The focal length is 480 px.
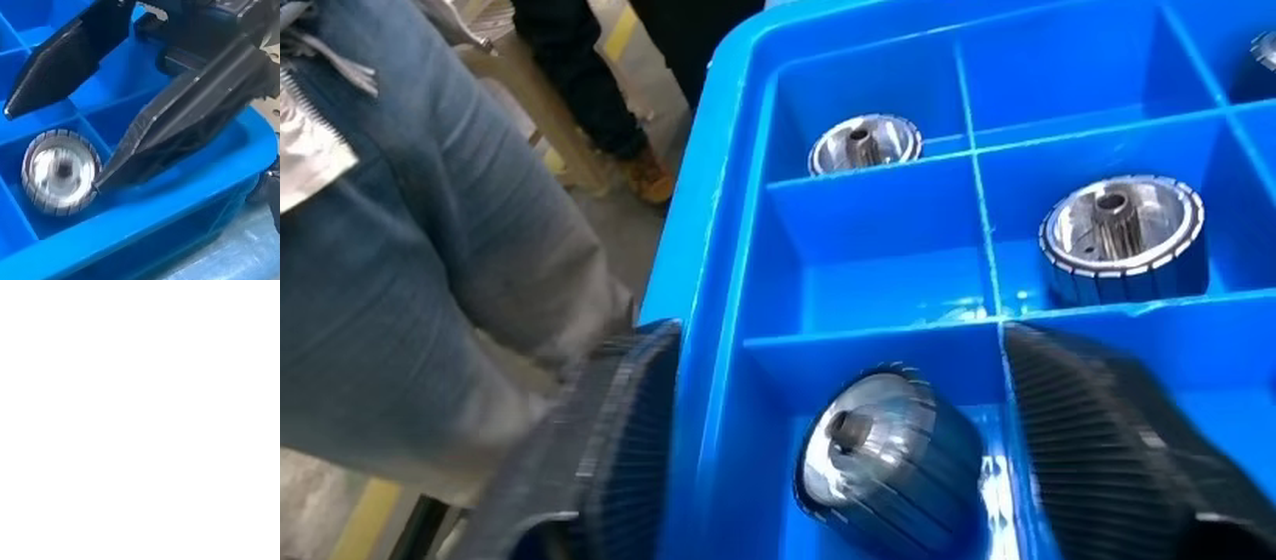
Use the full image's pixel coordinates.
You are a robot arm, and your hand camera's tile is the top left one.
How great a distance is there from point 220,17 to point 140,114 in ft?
0.162

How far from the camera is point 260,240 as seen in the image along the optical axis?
0.267 meters

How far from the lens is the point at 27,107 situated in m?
0.226

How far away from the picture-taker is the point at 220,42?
7.63 inches

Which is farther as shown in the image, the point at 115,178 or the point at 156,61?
the point at 156,61

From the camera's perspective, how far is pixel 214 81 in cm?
18.0

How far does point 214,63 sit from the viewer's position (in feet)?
0.595

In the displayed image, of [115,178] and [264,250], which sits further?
[264,250]

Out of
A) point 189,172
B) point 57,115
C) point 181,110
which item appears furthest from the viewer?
point 57,115

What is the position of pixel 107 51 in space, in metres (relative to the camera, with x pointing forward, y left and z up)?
(0.244, 0.017, 0.045)

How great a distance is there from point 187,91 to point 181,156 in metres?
0.025

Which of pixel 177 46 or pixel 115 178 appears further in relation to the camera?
pixel 177 46

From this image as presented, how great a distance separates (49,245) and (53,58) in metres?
0.093

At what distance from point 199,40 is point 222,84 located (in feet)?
0.104

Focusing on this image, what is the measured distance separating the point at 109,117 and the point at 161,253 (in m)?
0.073

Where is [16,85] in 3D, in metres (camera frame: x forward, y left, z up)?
(0.223, 0.059, 0.026)

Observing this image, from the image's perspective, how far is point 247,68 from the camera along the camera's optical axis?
182mm

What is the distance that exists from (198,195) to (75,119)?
71 millimetres

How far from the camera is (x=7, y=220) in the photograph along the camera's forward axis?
204 mm

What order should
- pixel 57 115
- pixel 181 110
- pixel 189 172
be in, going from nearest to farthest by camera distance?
1. pixel 181 110
2. pixel 189 172
3. pixel 57 115

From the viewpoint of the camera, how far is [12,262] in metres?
0.166

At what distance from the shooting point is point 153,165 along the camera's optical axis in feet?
0.594

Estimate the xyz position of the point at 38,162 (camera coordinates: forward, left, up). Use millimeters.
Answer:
(216, 47, -11)
